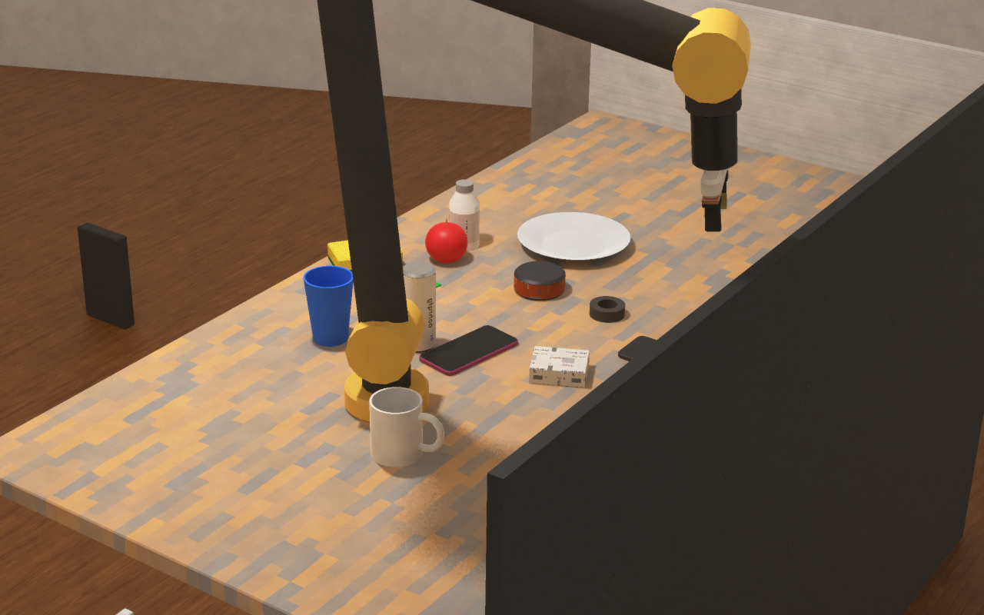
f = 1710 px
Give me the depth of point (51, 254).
About 459 cm.
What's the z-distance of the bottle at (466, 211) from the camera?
Estimated at 292 cm.
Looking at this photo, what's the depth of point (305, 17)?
It's about 562 cm away.
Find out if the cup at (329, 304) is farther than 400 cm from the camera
nope
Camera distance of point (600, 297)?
277 cm.
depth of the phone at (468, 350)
Approximately 263 cm.
